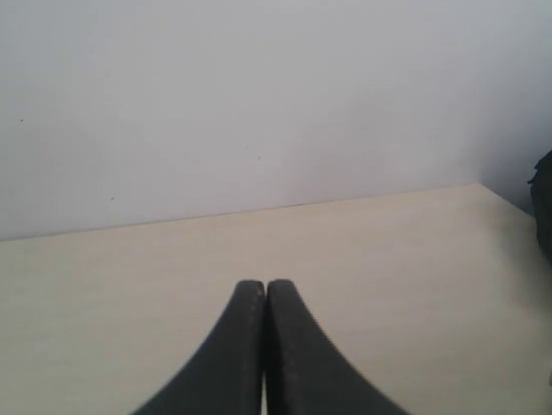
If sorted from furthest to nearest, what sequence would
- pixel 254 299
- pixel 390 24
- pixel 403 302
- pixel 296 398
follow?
pixel 390 24, pixel 403 302, pixel 254 299, pixel 296 398

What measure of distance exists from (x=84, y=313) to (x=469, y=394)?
374mm

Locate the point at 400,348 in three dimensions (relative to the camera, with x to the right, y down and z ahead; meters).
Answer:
(0.111, 0.125, 0.455)

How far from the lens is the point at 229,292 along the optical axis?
0.546 m

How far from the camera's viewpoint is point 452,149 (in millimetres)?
739

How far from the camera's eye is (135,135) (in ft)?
2.169

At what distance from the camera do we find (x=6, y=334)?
1.633 ft

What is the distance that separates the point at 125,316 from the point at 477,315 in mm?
351

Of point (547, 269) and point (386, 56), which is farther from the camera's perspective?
point (386, 56)

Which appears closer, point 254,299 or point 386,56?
point 254,299

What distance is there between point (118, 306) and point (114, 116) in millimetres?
257

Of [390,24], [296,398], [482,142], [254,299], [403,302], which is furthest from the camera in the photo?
[482,142]

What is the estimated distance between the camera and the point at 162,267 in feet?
1.975

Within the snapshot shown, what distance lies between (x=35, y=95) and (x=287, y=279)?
0.394m

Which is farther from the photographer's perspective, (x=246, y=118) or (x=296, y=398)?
(x=246, y=118)

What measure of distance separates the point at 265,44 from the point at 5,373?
46.3 cm

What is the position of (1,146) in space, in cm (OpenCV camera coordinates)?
(-36.2, -8.0, 64.4)

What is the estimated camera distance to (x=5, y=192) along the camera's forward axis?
0.673 metres

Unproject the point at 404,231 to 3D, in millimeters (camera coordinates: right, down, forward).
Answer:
(168, 30, 657)

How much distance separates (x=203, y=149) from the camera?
26.92 inches

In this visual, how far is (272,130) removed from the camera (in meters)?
0.685

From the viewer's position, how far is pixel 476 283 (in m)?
0.543
